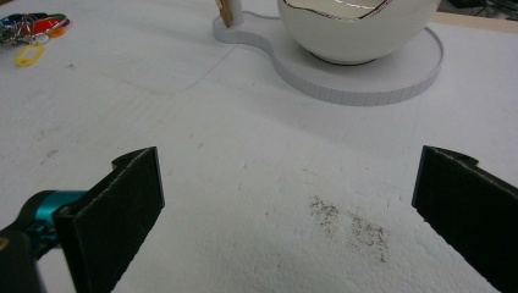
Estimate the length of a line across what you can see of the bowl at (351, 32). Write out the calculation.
Actual size ≈ 10.4 cm
Opposite edges: (288, 32), (418, 32)
Apparent size = 418 - 288 = 130 px
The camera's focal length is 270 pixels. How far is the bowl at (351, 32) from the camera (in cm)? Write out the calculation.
Depth = focal length · actual size / apparent size = 270 · 10.4 / 130 = 21.6 cm
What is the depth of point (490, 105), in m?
0.221
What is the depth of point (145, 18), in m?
0.384
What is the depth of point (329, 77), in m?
0.240
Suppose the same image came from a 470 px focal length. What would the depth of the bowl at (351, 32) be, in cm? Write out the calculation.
Depth = focal length · actual size / apparent size = 470 · 10.4 / 130 = 37.6 cm
